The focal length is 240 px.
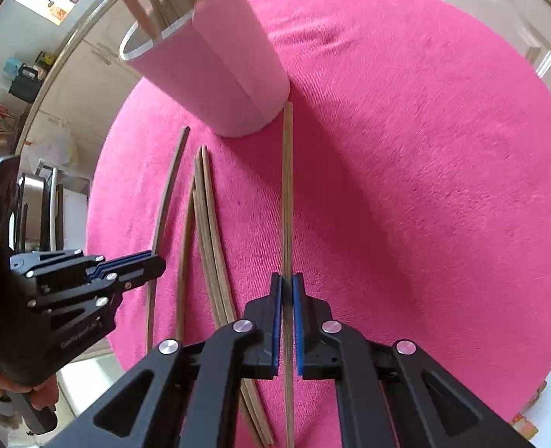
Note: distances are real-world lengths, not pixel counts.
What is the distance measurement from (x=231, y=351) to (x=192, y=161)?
166 mm

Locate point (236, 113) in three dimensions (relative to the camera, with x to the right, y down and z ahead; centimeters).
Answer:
(-2.7, -7.6, 15.1)

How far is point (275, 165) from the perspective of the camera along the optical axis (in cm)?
16.5

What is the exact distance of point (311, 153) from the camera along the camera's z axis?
0.16 metres

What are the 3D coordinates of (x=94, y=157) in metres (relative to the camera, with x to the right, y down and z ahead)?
(-1.131, -0.407, 1.135)

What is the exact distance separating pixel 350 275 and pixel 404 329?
51mm

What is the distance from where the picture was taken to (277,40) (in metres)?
0.18

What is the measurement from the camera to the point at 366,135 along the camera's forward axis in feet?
0.48

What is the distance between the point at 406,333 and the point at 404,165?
0.351 ft

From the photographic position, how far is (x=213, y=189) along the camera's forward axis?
0.592ft

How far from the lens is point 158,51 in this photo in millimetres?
82

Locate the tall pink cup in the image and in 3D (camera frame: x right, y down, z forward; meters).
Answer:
[223, 78], at (-0.031, -0.084, 0.118)

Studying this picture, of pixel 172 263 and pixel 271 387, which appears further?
pixel 172 263

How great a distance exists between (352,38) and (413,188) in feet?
0.47

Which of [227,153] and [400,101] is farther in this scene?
[227,153]

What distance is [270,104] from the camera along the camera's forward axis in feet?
0.51

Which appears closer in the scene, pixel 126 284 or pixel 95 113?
pixel 126 284

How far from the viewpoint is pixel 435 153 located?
0.419ft
